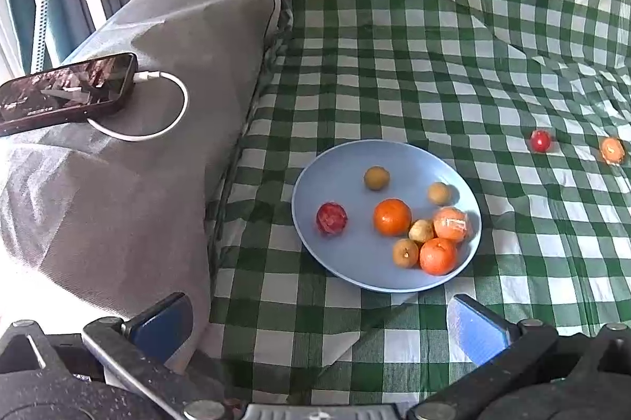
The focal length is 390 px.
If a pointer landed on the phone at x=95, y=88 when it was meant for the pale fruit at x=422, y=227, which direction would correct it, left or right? right
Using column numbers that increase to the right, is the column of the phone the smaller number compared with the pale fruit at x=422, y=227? yes
